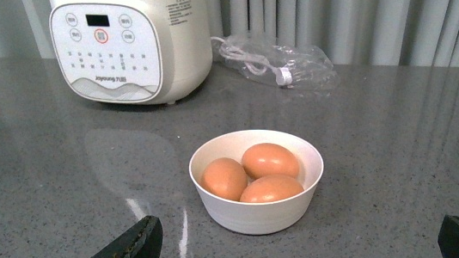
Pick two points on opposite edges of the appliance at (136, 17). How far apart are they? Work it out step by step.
Physical size ≈ 21.2 cm
Edge pixels: (49, 25), (206, 12)
Size in pixels = √((206 - 49)² + (25 - 12)²) = 158 px
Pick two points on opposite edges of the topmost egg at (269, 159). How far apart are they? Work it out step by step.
Physical size ≈ 5.5 cm
Edge pixels: (241, 161), (297, 159)
Size in pixels = √((297 - 241)² + (161 - 159)²) = 56 px
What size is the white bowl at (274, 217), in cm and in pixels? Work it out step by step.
Physical size ≈ 10.8 cm
Edge pixels: (193, 182), (317, 182)
Size in pixels = 317 - 193 = 124 px
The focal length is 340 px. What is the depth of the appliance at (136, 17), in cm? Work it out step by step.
Depth = focal length · physical size / size in pixels = 340 · 21.2 / 158 = 45.6 cm
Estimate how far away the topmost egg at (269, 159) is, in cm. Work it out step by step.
Depth = focal length · physical size / size in pixels = 340 · 5.5 / 56 = 33.4 cm
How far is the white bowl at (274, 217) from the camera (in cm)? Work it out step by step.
Depth = focal length · physical size / size in pixels = 340 · 10.8 / 124 = 29.6 cm
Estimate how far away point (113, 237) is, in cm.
29.0
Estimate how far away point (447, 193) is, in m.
0.34
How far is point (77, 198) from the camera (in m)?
0.34
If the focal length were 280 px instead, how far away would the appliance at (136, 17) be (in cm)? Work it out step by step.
Depth = focal length · physical size / size in pixels = 280 · 21.2 / 158 = 37.6 cm
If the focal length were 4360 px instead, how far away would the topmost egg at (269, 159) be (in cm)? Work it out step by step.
Depth = focal length · physical size / size in pixels = 4360 · 5.5 / 56 = 428.2 cm
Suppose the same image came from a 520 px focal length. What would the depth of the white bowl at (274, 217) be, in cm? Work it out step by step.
Depth = focal length · physical size / size in pixels = 520 · 10.8 / 124 = 45.3 cm
